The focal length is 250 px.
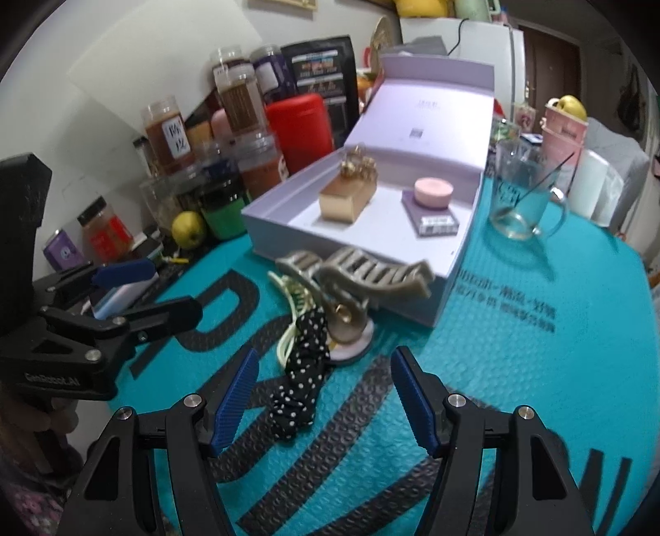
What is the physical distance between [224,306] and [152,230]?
25.2 cm

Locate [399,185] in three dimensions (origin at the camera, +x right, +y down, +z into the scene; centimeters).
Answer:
(11.4, -14.7, 36.0)

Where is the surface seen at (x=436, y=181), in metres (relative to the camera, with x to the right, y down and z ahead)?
(0.144, -0.129, 0.288)

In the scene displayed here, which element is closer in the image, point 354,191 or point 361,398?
point 361,398

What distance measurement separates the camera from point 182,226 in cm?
31.2

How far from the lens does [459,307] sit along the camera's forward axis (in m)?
0.20

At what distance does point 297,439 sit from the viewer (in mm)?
152

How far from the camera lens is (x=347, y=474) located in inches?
5.13

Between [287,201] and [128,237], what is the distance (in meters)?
0.28

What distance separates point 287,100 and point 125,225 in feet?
1.16

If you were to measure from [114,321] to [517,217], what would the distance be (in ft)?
1.20

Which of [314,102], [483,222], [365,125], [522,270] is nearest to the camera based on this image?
[522,270]

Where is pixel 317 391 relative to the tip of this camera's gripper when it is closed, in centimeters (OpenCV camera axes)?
(-0.6, 3.8, 3.1)

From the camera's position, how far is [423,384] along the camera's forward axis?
8.5cm

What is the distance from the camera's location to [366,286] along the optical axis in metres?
0.16

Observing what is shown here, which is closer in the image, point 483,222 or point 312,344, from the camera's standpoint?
point 312,344

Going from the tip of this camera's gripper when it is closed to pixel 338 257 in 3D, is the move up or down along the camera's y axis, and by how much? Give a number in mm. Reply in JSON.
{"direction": "up", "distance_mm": 54}

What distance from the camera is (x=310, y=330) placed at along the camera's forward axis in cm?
17.9

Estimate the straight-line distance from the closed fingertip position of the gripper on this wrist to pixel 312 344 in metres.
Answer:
0.04

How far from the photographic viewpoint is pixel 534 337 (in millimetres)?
165

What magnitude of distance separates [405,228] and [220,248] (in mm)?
243

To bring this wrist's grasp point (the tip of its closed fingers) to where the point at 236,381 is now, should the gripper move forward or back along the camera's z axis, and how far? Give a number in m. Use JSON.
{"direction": "back", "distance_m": 0.041}

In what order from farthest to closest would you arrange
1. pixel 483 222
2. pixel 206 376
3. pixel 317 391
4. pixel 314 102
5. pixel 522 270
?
pixel 314 102, pixel 483 222, pixel 522 270, pixel 206 376, pixel 317 391

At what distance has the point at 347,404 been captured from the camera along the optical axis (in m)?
0.17

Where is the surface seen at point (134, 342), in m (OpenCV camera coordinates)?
(-0.084, 0.027, 0.086)

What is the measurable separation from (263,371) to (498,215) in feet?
1.03
